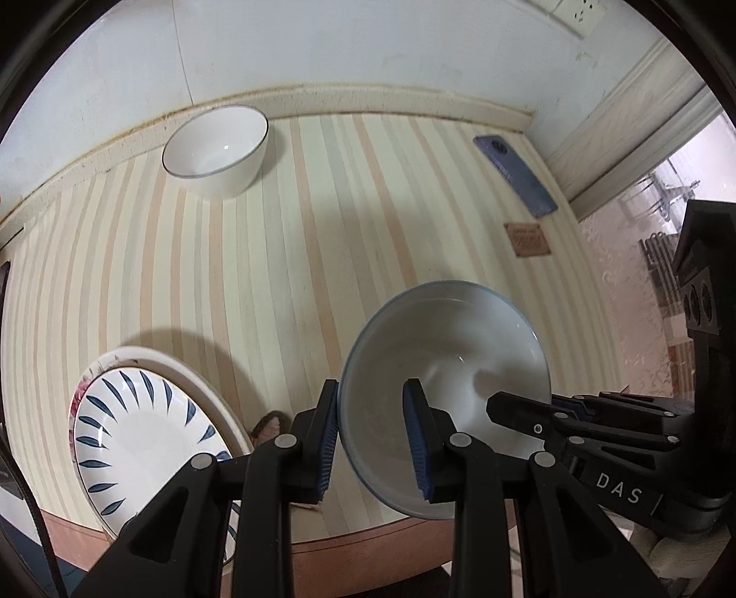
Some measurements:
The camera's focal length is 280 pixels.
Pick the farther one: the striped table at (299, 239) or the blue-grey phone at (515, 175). blue-grey phone
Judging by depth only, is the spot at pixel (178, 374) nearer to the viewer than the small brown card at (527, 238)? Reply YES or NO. YES
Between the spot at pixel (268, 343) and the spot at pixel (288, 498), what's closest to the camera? spot at pixel (288, 498)
